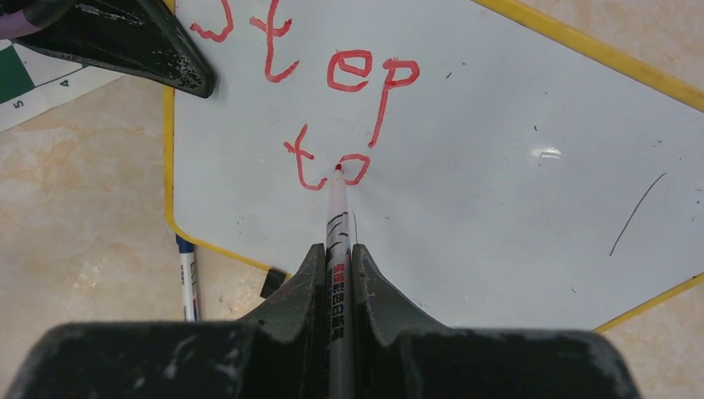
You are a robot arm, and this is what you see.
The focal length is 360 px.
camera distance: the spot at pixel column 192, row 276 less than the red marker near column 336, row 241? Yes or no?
No
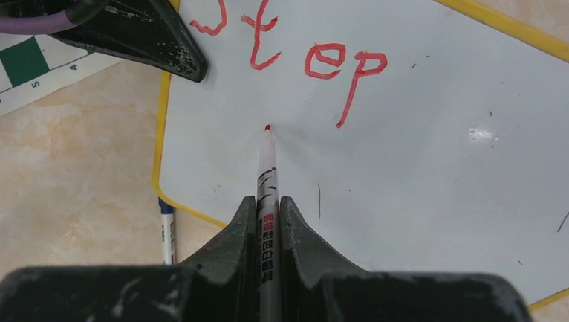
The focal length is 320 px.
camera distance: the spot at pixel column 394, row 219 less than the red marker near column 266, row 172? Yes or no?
No
